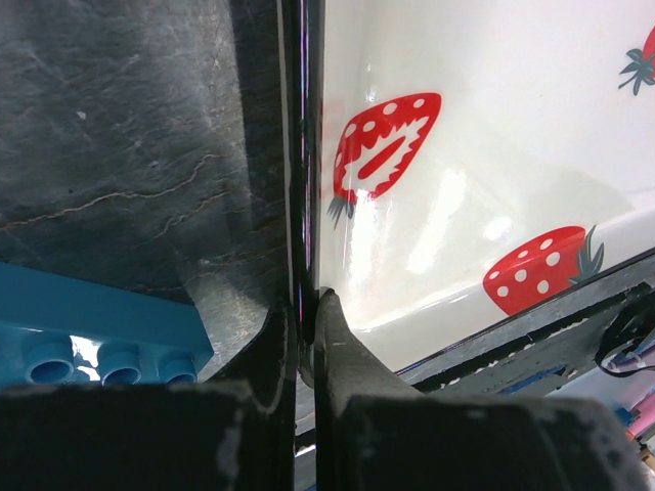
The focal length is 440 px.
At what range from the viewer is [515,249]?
0.200 metres

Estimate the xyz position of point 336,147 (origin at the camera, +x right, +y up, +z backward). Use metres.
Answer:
(0.002, 0.026, -0.116)

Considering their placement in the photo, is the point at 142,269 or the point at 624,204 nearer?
the point at 142,269

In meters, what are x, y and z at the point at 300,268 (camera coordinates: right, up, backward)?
(-0.008, -0.007, -0.133)

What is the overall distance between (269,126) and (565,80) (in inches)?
4.01

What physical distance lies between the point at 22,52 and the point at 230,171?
47 millimetres

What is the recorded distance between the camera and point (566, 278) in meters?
0.247

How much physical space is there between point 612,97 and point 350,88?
0.114 meters

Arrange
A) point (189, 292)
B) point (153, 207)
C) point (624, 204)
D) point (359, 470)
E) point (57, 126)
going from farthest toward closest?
1. point (624, 204)
2. point (189, 292)
3. point (153, 207)
4. point (57, 126)
5. point (359, 470)

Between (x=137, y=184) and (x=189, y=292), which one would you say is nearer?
(x=137, y=184)

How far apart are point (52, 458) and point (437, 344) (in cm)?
20.9

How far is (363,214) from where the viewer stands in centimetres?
13.8

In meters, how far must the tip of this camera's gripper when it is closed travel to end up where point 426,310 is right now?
0.070

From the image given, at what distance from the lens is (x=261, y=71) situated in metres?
0.097

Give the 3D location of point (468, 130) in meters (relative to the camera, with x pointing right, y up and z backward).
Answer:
(0.043, 0.035, -0.137)

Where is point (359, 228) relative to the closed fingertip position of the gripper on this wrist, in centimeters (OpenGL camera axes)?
(1.7, 2.4, 0.7)

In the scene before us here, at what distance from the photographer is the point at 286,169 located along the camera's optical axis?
0.116 m

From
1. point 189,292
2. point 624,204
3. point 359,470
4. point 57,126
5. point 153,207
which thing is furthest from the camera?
point 624,204

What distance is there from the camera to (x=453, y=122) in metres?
0.132

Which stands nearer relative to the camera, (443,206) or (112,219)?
(112,219)

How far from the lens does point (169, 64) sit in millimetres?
87

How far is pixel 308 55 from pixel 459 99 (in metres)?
0.052

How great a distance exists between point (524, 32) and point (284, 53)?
0.234ft

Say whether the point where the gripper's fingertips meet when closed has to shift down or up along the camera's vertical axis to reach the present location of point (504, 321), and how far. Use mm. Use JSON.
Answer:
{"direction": "down", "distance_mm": 22}

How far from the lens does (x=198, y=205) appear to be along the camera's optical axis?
0.110 m

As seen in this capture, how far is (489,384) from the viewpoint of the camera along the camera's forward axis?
0.319 m

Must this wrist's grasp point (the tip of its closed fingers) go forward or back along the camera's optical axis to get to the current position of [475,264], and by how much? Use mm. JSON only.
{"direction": "forward", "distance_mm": 44}
